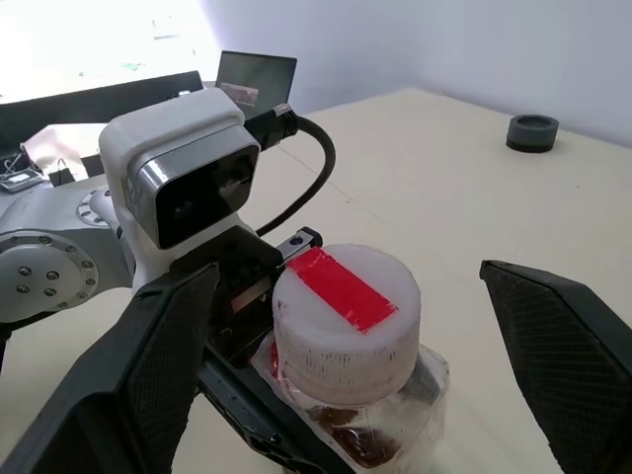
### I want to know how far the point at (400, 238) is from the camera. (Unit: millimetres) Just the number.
414

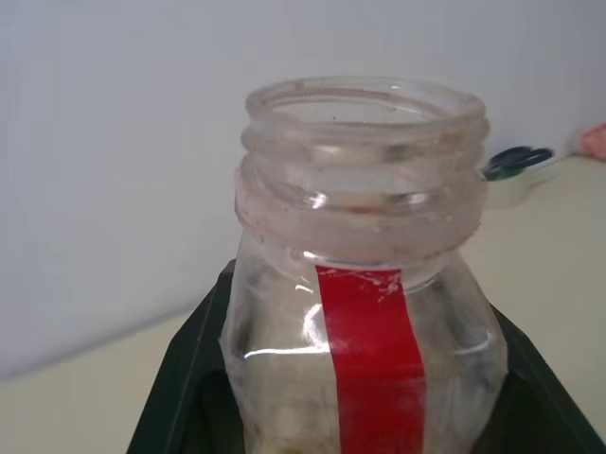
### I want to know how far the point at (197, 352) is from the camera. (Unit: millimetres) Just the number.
65

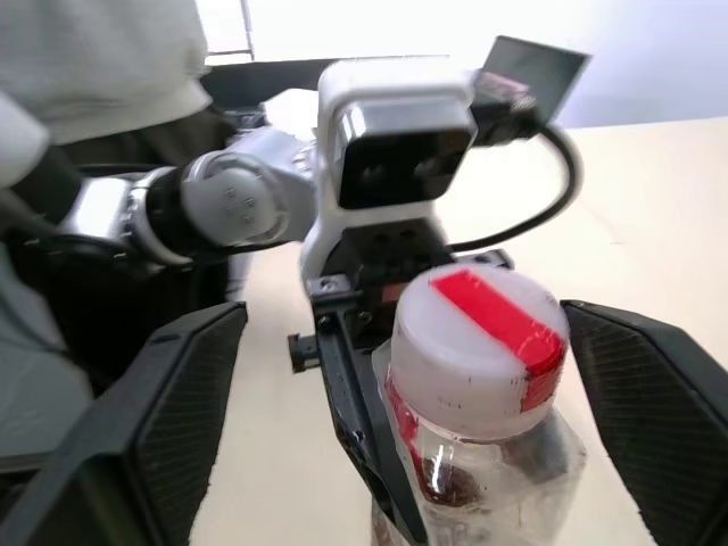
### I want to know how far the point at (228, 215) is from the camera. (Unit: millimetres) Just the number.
263

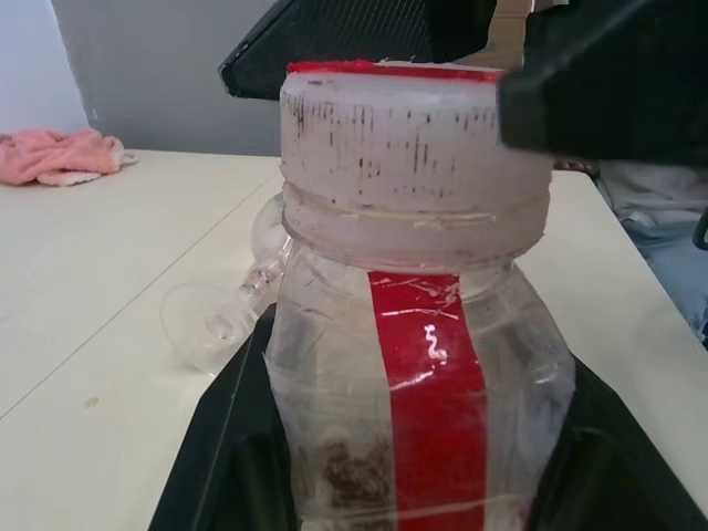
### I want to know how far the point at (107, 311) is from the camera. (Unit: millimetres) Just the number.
315

